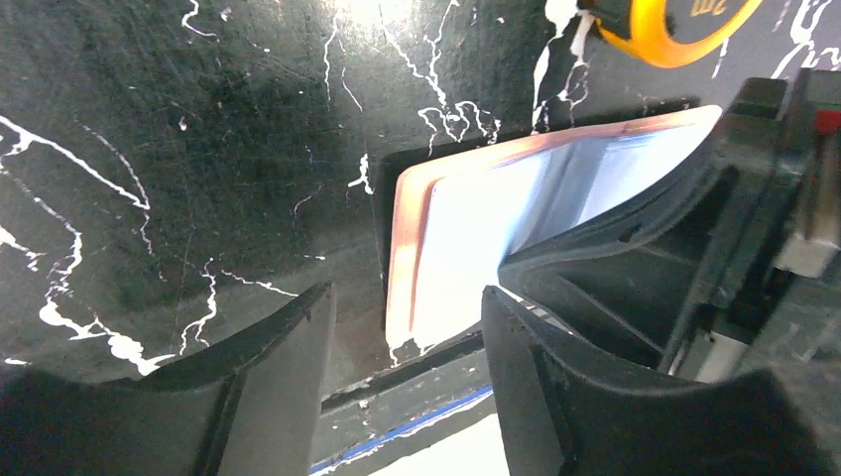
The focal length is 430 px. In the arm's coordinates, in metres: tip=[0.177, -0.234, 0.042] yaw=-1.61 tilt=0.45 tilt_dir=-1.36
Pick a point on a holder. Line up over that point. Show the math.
Holder: pixel (684, 25)
Spot straight below the gripper: (379, 247)
Offset right in the image ≈ 0.092 m
Offset up in the image ≈ 0.075 m
Image right, in the arm's axes = (cos(yaw), sin(yaw)) = (cos(-1.61), sin(-1.61)) = (-0.039, -0.999)
Image up, in the arm's axes = (-sin(yaw), cos(yaw)) = (0.999, -0.039)
Move = offset right × image right + offset up × image up = 0.092 × (-0.039, -0.999) + 0.075 × (0.999, -0.039) = (0.071, -0.095) m
New position = tip + move = (0.177, -0.234) + (0.071, -0.095) = (0.248, -0.329) m
Distance to move = √(0.071² + (-0.095)²) = 0.119 m
Lined up to begin with (within 0.02 m)? 0.119 ≥ 0.02, so no
